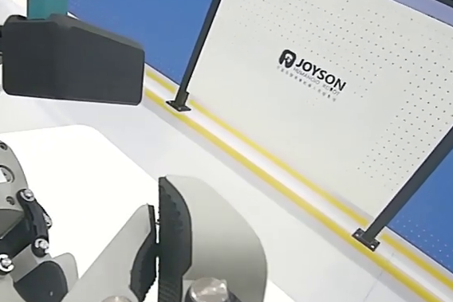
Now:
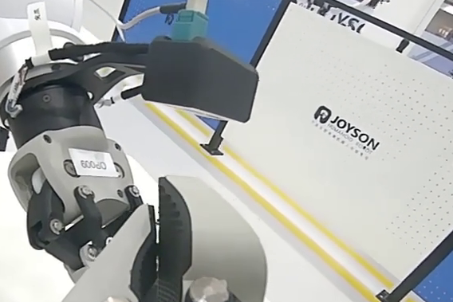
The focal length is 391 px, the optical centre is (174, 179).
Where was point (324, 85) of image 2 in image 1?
[287, 27]
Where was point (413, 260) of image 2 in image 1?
[385, 197]
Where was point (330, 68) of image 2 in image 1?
[291, 9]
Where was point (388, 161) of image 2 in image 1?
[355, 100]
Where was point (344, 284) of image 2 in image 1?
[320, 226]
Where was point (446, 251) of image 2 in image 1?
[416, 183]
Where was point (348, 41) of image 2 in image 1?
out of view
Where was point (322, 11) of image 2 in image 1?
out of view
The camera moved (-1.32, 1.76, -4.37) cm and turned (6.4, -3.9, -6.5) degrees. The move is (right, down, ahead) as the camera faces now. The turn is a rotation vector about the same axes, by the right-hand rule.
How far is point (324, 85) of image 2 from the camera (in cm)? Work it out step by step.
Match in image 1: (287, 27)
Lens distortion: small
With the camera's turn undone = (287, 27) rotated by (-6.4, 3.9, 6.5) degrees = (326, 87)
Shift in x = 326 - 324 = 2 px, too small to triangulate
Depth by eye ≈ 176.2 cm
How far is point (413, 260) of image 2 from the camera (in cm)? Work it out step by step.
Match in image 1: (385, 197)
Lens distortion: too large to triangulate
Depth by eye ≈ 164.3 cm
